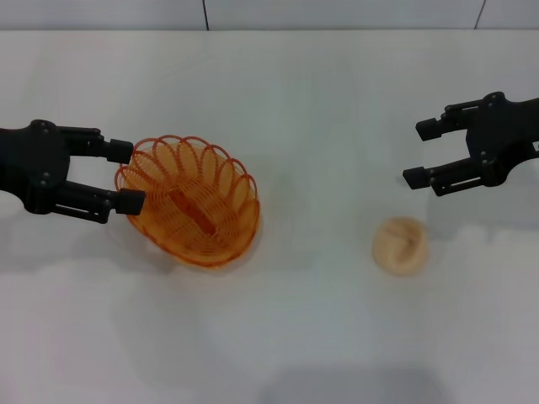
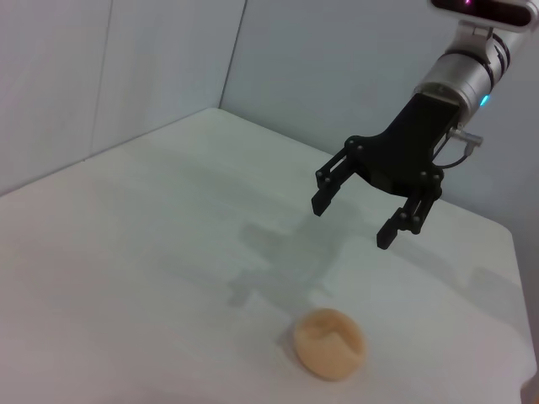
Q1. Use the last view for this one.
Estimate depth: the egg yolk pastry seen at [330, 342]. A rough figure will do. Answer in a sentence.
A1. Seen from the camera, the egg yolk pastry seen at [330, 342] lies at a depth of 0.48 m.

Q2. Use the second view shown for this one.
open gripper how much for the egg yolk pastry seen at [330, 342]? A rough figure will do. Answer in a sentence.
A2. Width-wise, the egg yolk pastry seen at [330, 342] comes in at 0.07 m.

